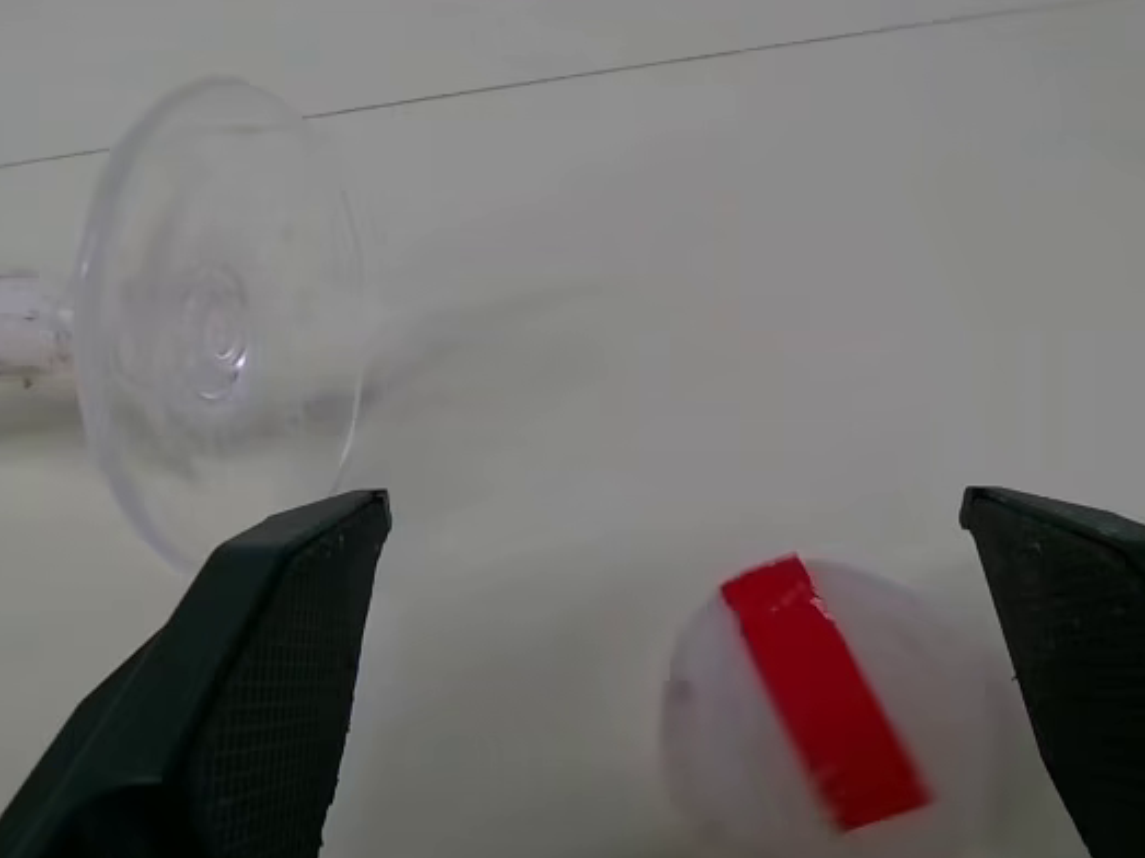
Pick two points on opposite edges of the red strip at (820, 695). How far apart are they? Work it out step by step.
Actual span ≈ 1.1 cm
Edge pixels: (777, 717), (863, 674)
Span in the image = √((863 − 777)² + (717 − 674)²) = 96 px
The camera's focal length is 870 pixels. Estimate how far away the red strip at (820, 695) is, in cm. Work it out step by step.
Distance = focal length × actual span ÷ span in the image = 870 × 1.1 ÷ 96 = 10.0 cm
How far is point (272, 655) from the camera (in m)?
0.068
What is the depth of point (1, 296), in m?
0.141
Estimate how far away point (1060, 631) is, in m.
0.082
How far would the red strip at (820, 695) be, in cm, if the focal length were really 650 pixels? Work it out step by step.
Distance = focal length × actual span ÷ span in the image = 650 × 1.1 ÷ 96 = 7.4 cm
